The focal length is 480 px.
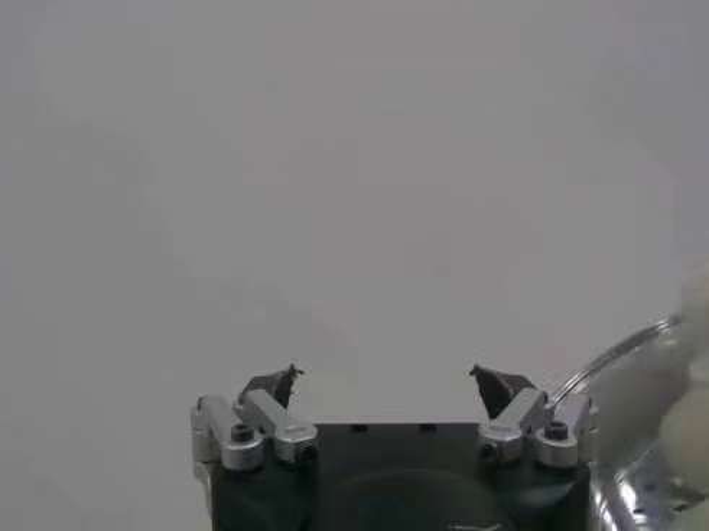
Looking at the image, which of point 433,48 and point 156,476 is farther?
point 433,48

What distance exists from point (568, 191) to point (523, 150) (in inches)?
2.85

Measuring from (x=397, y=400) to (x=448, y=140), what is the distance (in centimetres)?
30.8

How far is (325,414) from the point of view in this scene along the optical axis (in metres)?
0.534

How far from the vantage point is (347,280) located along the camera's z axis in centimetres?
54.3

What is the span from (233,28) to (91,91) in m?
0.177

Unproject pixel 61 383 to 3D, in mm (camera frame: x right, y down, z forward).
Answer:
(-321, 129, 520)

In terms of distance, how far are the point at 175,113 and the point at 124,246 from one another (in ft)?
0.528

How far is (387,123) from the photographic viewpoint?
56.0cm

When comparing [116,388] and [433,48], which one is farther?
[433,48]

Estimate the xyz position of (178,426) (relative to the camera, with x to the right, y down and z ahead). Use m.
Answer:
(-0.194, 0.177, 0.524)

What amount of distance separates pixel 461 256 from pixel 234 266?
0.853 ft

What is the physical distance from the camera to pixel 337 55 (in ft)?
1.854

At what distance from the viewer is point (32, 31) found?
1.760ft

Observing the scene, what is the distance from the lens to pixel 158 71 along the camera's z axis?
547 millimetres

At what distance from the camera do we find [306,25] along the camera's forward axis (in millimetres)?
566

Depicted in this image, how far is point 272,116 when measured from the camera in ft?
1.814

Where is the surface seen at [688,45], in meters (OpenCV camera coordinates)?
(0.419, -0.276, 0.585)

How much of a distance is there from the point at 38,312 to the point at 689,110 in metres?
0.803

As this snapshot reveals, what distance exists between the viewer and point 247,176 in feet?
1.783
